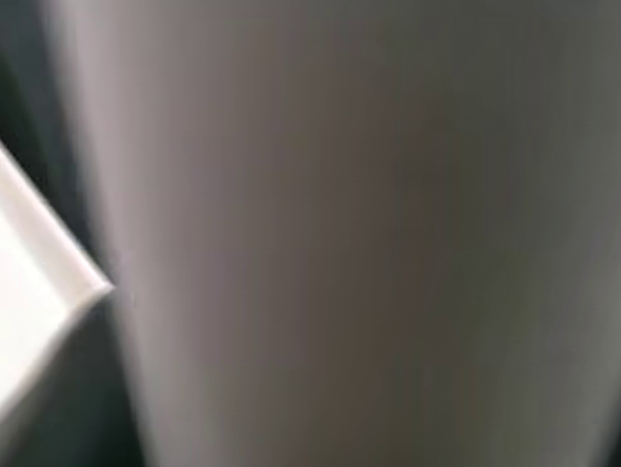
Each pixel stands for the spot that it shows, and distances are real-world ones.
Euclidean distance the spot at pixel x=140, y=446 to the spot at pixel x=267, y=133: 2.9 centimetres.
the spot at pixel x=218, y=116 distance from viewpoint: 5.2 centimetres.
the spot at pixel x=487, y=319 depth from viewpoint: 6.0 centimetres.
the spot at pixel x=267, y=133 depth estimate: 5.2 centimetres.
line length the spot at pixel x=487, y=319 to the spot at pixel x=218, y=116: 2.7 centimetres.
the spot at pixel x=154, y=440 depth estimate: 6.3 centimetres.
